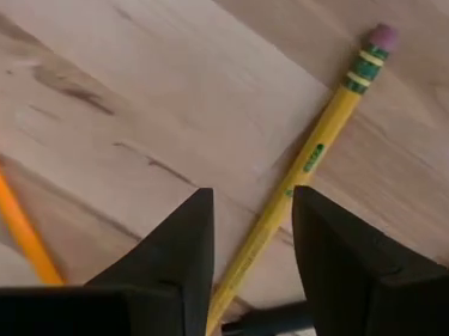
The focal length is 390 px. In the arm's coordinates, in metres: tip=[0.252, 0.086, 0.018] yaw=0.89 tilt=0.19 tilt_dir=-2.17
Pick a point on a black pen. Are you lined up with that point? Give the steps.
Black pen: at (261, 325)
Where the gripper would land: (260, 160)
Gap right in the picture ≈ 0.004 m
Gap up in the picture ≈ -0.070 m
Picture right, in the arm's axes = (cos(yaw), sin(yaw)) = (cos(0.89), sin(0.89)) = (0.629, 0.777)
Picture up, in the arm's axes = (-sin(yaw), cos(yaw)) = (-0.777, 0.629)
Move = gap right * picture right + gap up * picture up = 0.004 * (0.629, 0.777) + (-0.070) * (-0.777, 0.629) = (0.057, -0.041) m
Goal = tip + move = (0.252, 0.086) + (0.057, -0.041) = (0.309, 0.045) m
Distance to move = sqrt(0.057^2 + (-0.041)^2) = 0.070 m
Lined up (within 0.02 m)? 0.070 >= 0.02, so no
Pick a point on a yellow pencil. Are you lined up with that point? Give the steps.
Yellow pencil: at (315, 147)
Where the gripper would land: (260, 160)
Gap right in the picture ≈ 0.018 m
Gap up in the picture ≈ 0.007 m
Picture right, in the arm's axes = (cos(yaw), sin(yaw)) = (cos(0.89), sin(0.89)) = (0.629, 0.777)
Picture up, in the arm's axes = (-sin(yaw), cos(yaw)) = (-0.777, 0.629)
Move = gap right * picture right + gap up * picture up = 0.018 * (0.629, 0.777) + 0.007 * (-0.777, 0.629) = (0.006, 0.018) m
Goal = tip + move = (0.252, 0.086) + (0.006, 0.018) = (0.258, 0.104) m
Distance to move = sqrt(0.006^2 + 0.018^2) = 0.019 m
Lined up (within 0.02 m)? 0.019 < 0.02, so yes
